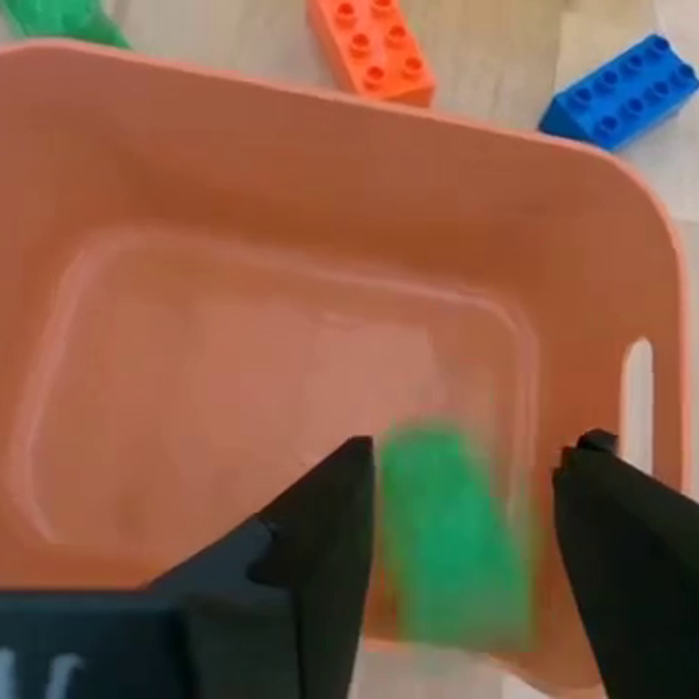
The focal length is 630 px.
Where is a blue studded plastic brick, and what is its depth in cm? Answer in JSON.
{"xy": [614, 105], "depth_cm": 25.8}
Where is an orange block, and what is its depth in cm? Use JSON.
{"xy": [381, 68], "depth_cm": 24.6}
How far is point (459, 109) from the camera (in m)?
0.27
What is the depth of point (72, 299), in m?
0.22
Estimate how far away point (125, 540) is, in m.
0.20
